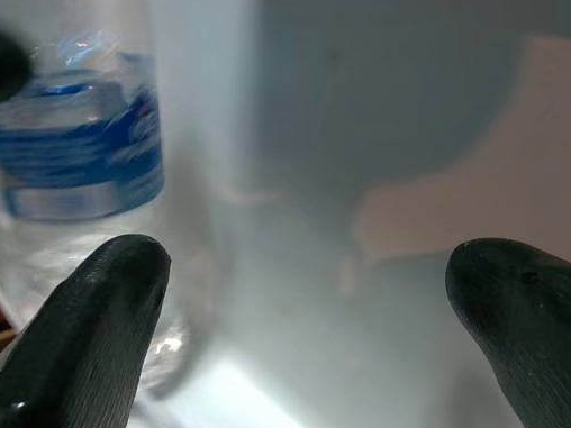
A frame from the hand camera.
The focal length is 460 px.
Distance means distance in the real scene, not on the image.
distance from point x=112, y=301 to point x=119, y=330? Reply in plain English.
The vector from point x=112, y=301 to point x=119, y=330 has a length of 5 millimetres.

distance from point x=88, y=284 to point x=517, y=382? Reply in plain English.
The vector from point x=88, y=284 to point x=517, y=382 has a length of 76 millimetres.

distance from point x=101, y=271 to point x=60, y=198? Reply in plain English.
The vector from point x=101, y=271 to point x=60, y=198 has a length of 83 millimetres.

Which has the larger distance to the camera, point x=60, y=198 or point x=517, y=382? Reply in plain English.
Out of point x=60, y=198 and point x=517, y=382, the one further from the camera is point x=60, y=198.

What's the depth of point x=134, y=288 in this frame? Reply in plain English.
From the look of it, point x=134, y=288 is 82 millimetres from the camera.

